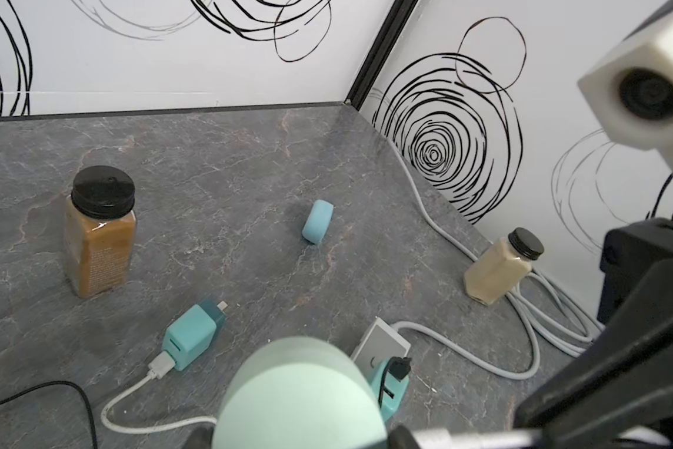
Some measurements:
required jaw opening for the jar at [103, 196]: 51 mm
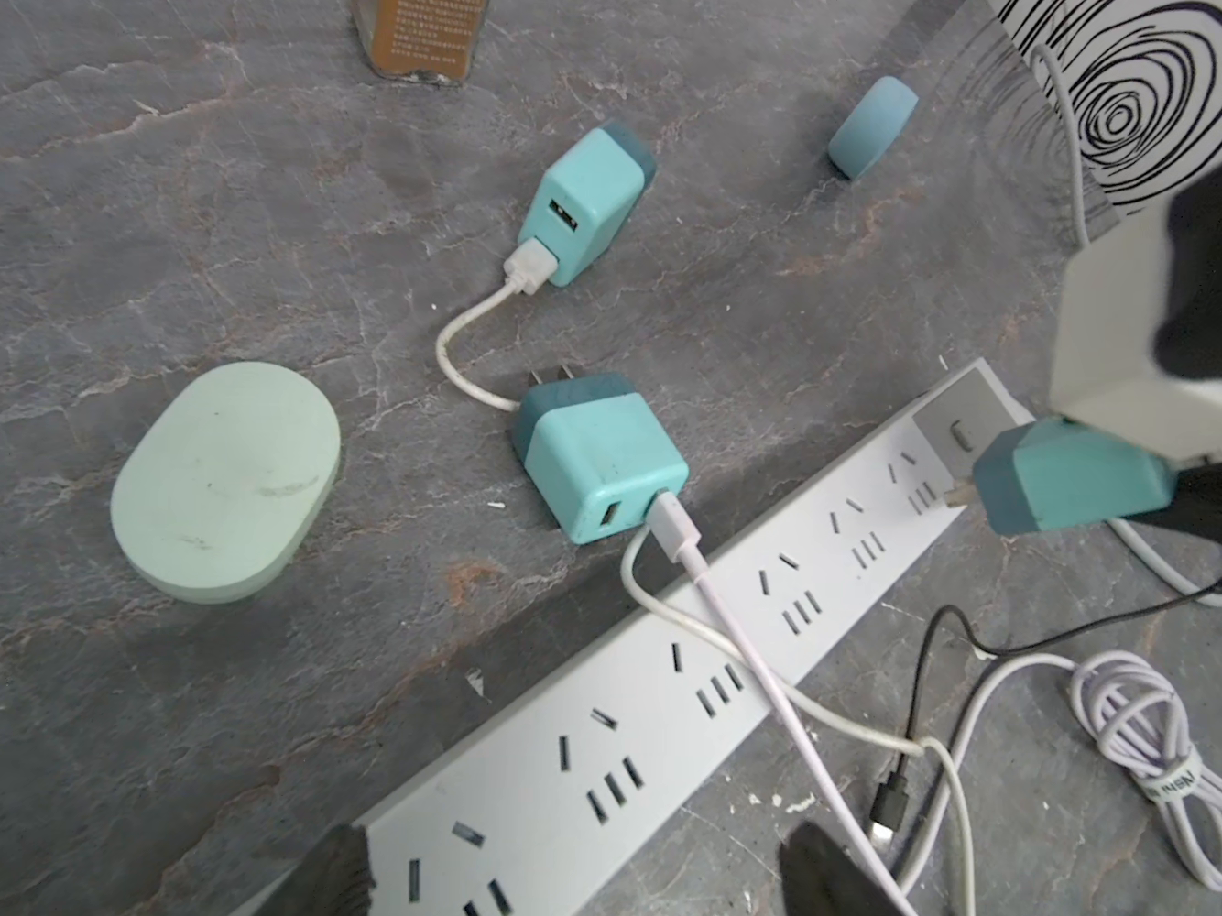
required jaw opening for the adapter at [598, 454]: 44 mm
